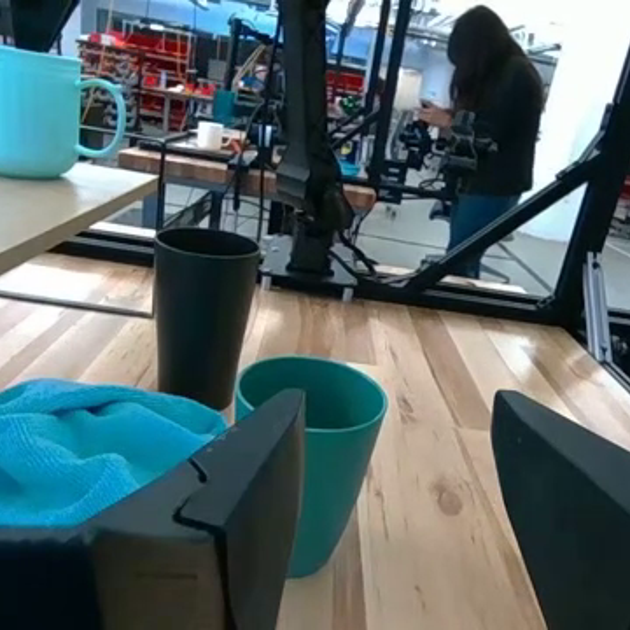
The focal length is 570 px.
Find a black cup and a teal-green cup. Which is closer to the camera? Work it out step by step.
Black cup: at (207, 259), depth ≈ 38.5 cm
Teal-green cup: at (347, 401), depth ≈ 32.3 cm
Depths: 32.3 < 38.5
Closer to the camera: teal-green cup
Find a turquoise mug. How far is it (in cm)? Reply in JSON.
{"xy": [16, 86], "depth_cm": 39.5}
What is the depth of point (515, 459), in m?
0.095
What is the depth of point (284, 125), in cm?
69.9
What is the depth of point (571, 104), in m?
4.027
